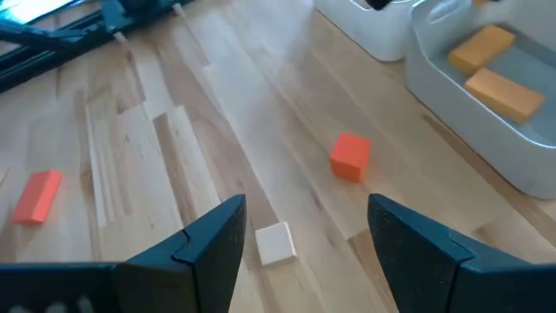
**Question:** Suppose a light puff of air blows the orange block located at [39, 191] slightly toward the camera's left. Do the orange block located at [39, 191] and the plain wood cube located at [274, 243] end up closer together or further apart?
**Answer:** further apart

**Question:** Reading the camera's view from left to right, is the gripper reached after the orange block located at [39, 191]?
**Answer:** yes

